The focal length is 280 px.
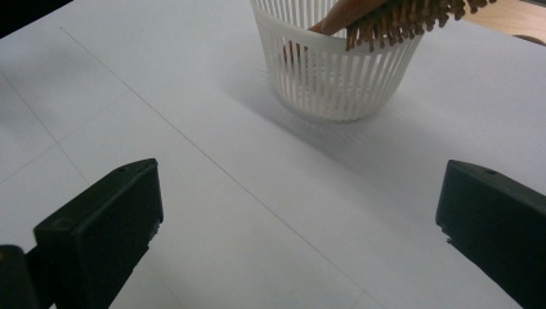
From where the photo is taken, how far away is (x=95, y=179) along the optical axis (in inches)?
10.15

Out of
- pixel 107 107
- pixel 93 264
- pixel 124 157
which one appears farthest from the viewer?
pixel 107 107

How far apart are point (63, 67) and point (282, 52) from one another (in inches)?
11.93

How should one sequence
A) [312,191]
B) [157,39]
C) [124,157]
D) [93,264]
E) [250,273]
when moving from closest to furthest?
[93,264]
[250,273]
[312,191]
[124,157]
[157,39]

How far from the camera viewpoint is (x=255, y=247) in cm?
21.0

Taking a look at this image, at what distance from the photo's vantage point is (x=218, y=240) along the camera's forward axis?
21.6cm

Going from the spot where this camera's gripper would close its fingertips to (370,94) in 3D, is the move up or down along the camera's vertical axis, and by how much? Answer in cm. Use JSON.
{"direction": "up", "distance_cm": 5.4}

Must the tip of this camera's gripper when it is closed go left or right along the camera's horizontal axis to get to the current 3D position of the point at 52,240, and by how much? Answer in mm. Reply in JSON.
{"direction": "left", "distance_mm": 52}

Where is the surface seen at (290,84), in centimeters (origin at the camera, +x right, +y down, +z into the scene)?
(1.5, -6.0, 24.2)

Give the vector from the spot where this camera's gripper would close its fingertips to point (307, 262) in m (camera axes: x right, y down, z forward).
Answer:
(0.016, 0.071, 0.088)

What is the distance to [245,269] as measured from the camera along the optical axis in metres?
0.20

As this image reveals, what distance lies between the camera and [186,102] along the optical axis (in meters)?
0.29

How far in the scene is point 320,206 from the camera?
220 mm

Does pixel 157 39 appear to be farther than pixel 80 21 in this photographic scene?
No

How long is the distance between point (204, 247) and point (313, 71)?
0.16 meters

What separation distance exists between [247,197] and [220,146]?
60 millimetres

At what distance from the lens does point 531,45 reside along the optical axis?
0.28 meters

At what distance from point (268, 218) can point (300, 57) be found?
12.5 cm

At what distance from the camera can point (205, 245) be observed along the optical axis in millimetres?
215

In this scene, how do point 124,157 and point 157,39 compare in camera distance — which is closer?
point 124,157

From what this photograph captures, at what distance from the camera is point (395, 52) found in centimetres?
18.7

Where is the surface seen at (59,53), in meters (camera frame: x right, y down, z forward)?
(-0.279, -0.132, 0.364)

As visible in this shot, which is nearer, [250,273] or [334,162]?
[250,273]

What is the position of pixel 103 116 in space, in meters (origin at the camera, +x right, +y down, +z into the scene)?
(-0.181, -0.040, 0.298)

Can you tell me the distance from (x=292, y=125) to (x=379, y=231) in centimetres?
11.8

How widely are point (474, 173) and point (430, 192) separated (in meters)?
0.15

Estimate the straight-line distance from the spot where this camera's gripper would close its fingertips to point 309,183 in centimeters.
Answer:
12.2
